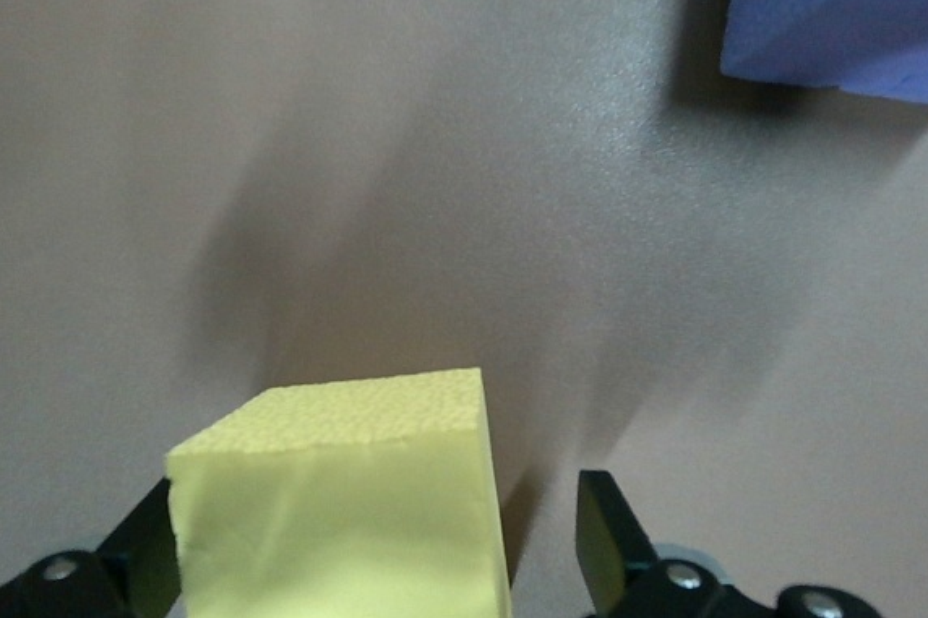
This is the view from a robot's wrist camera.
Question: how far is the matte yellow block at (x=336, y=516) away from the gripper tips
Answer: 2.1 in

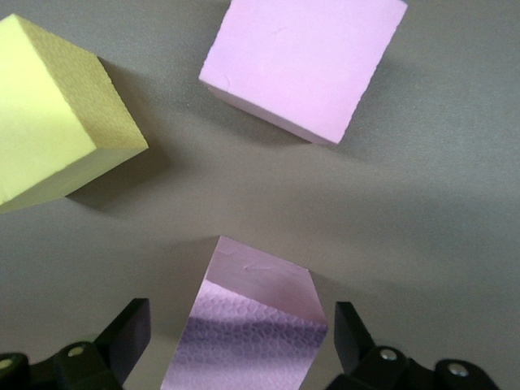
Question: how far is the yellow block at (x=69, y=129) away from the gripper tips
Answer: 4.7 in

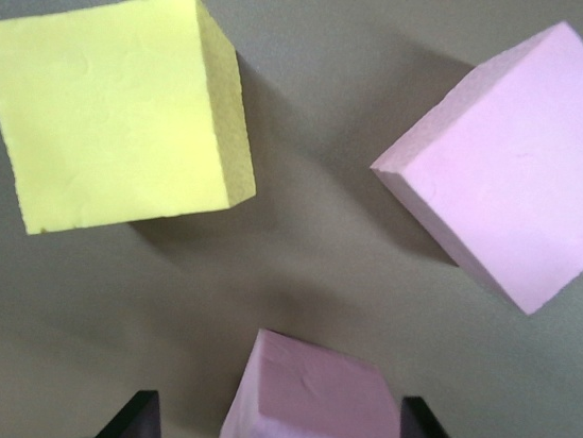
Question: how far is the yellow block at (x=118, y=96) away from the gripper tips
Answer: 5.0 in

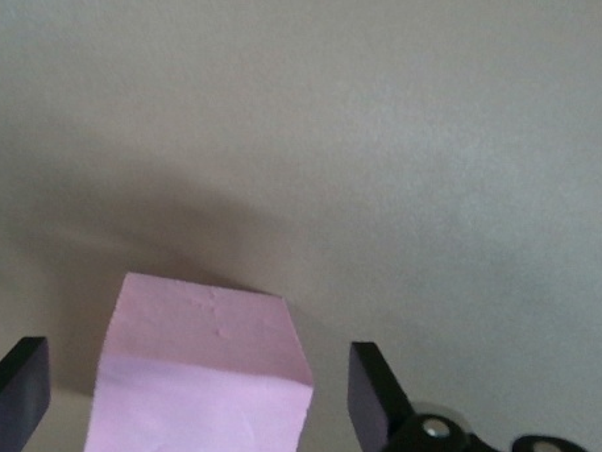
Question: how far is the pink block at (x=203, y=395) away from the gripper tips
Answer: 0.6 in

